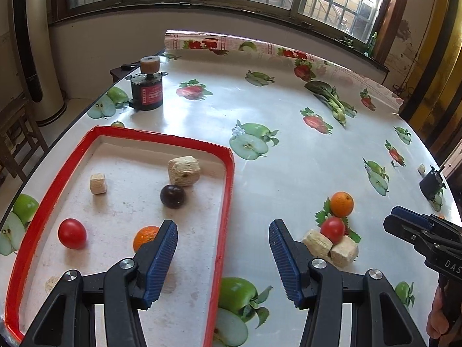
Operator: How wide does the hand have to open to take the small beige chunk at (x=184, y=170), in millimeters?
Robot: Probably around 36 millimeters.
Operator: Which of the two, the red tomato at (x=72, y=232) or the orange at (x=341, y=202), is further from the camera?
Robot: The orange.
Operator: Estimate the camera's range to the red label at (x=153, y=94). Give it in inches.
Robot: About 12.5 inches.
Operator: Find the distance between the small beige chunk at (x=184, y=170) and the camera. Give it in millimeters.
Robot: 217 millimeters, roughly.
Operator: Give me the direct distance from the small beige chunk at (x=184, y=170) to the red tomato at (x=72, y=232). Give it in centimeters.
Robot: The distance is about 13.9 centimeters.
